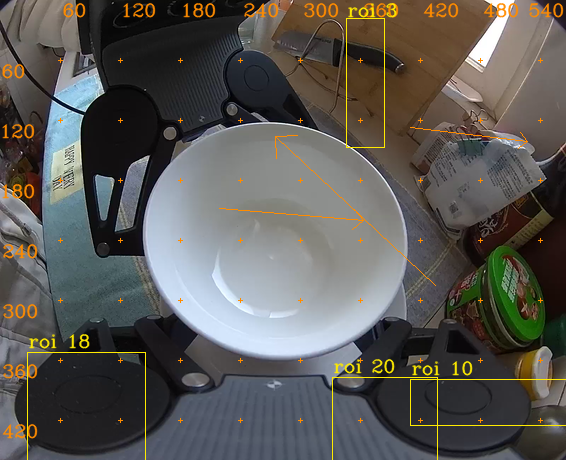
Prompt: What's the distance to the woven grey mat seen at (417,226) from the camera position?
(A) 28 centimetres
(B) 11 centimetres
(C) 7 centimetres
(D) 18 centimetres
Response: A

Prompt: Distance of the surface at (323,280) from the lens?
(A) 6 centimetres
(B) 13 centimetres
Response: B

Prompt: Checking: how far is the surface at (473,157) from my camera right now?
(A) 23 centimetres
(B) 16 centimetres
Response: A

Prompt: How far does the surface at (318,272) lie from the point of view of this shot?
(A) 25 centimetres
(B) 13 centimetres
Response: B

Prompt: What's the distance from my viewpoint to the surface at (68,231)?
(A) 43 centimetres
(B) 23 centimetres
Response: B

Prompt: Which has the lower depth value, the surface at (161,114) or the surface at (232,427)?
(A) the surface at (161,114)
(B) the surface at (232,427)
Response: B

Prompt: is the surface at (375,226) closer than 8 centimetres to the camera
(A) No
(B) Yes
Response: A

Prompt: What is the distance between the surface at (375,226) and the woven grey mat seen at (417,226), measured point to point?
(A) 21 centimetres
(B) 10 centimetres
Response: A

